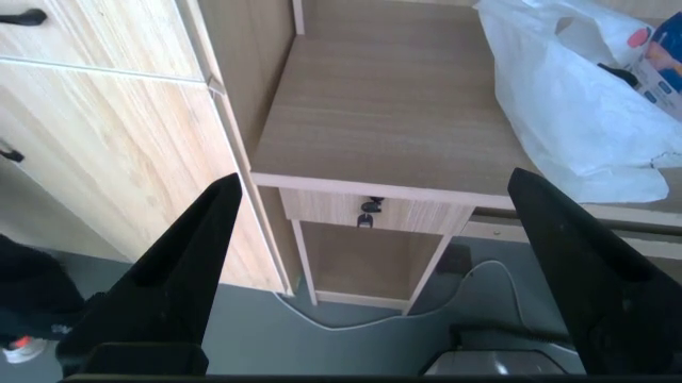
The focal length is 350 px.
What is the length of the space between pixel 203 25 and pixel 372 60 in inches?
12.37

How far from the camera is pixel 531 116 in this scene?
40.2cm

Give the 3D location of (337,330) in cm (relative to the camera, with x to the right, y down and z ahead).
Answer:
(0.4, 38.0, 101.3)

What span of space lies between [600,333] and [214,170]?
20.40 inches

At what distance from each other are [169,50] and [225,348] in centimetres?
86.1

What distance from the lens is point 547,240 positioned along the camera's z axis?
0.344ft

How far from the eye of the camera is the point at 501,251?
1.148 meters

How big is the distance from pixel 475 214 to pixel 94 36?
1.727ft

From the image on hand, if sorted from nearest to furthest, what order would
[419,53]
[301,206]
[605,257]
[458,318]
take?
1. [605,257]
2. [301,206]
3. [419,53]
4. [458,318]

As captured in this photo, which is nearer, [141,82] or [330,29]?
[141,82]

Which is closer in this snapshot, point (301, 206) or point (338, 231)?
point (301, 206)

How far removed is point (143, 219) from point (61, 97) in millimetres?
324

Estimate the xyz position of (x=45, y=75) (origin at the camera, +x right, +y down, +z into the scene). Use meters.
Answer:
(-0.348, -0.148, 0.422)

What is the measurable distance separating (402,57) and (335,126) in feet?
0.661

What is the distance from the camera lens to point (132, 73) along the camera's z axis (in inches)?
15.70

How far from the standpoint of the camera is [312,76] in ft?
1.855

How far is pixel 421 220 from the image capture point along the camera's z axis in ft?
1.772

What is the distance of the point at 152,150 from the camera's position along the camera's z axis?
20.21 inches

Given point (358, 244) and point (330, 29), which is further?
point (358, 244)

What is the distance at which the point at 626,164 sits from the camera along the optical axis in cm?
37.4

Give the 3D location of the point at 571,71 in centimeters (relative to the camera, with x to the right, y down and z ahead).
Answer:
(23.7, -12.7, 34.8)

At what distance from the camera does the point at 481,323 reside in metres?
1.019

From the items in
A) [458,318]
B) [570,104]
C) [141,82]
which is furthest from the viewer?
[458,318]
